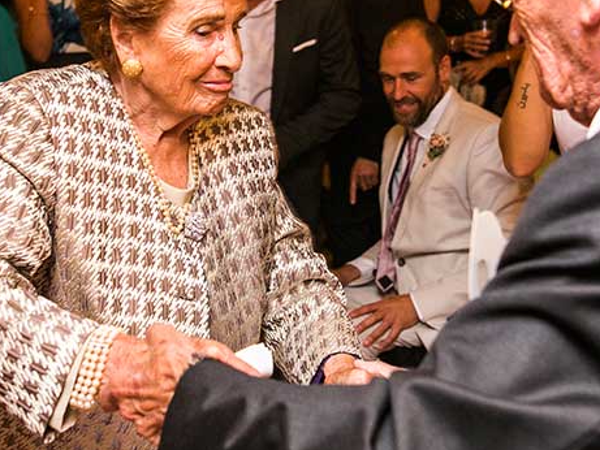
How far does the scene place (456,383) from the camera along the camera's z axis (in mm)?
844

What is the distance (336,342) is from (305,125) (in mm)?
1962

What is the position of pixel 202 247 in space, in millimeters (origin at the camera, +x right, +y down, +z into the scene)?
(-170, 39, 1597)

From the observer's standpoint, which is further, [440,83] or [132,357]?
[440,83]

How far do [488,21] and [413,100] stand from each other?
134 cm

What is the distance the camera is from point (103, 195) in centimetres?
150

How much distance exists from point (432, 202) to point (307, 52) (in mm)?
910

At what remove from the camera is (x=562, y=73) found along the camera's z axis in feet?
3.55

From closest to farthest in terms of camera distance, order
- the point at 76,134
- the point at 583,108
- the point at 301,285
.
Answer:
1. the point at 583,108
2. the point at 76,134
3. the point at 301,285

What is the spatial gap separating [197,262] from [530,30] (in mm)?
723

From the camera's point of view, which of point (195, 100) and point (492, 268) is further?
point (195, 100)

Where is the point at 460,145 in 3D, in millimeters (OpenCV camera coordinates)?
(512, -259, 2979)

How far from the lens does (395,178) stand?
3.24 m

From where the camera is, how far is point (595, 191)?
31.3 inches

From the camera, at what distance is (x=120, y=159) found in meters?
1.53

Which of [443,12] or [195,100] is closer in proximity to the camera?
[195,100]

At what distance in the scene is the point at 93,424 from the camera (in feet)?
5.05

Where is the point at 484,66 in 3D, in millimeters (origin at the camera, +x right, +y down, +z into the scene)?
(852, -732, 4265)

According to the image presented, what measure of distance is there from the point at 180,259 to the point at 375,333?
4.60 ft

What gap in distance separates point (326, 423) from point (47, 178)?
2.42ft

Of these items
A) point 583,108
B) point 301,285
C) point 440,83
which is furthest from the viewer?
point 440,83

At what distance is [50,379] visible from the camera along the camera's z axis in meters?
1.25

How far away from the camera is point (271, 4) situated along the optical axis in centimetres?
357
